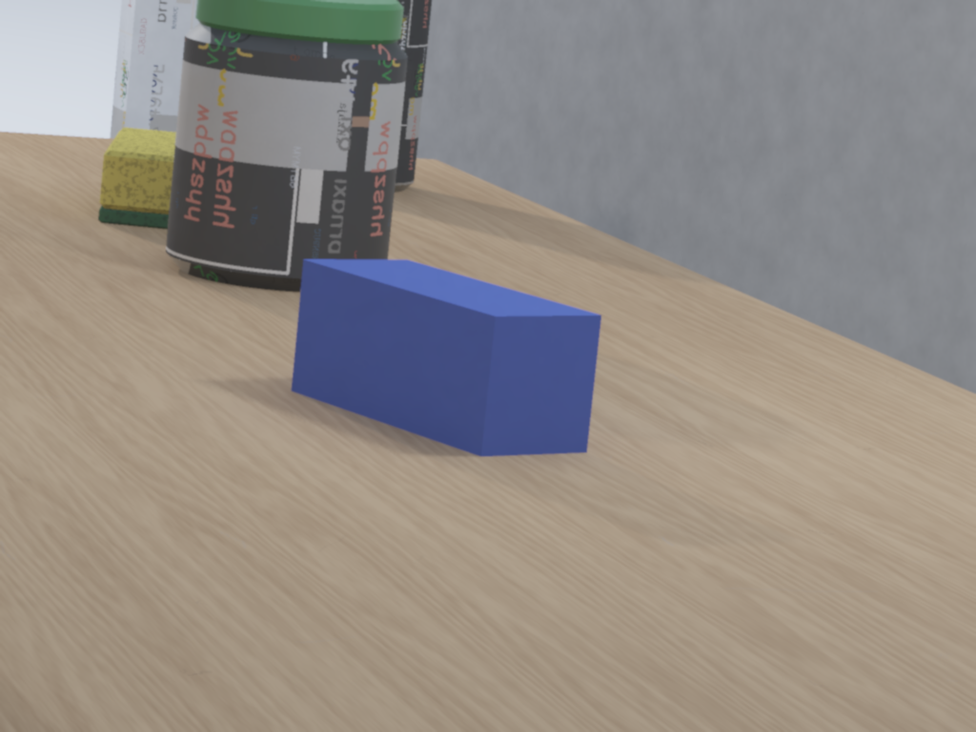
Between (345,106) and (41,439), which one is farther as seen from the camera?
(345,106)

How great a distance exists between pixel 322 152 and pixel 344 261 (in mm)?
206

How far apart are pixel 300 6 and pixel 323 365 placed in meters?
0.244

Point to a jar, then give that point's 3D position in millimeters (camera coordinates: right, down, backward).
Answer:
[285,138], at (-74, -83, -1388)

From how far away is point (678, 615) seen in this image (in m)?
0.933

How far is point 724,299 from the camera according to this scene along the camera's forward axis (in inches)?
59.16

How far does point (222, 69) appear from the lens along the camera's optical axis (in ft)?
4.567

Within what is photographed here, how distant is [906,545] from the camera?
1049 millimetres

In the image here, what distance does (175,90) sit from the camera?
10.297ft

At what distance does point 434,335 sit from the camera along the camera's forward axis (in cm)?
113.3

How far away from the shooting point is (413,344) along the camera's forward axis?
1.141m

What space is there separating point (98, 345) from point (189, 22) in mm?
1914

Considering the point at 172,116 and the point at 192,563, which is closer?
the point at 192,563

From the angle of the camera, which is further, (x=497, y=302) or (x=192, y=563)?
(x=497, y=302)

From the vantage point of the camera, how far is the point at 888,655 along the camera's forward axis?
913mm

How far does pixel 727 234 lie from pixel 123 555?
441.0 cm

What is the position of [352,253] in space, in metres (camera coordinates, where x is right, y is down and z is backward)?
(-0.050, -0.042, -1.406)

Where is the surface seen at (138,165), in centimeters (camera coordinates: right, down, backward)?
(-14.1, -8.1, -153.4)
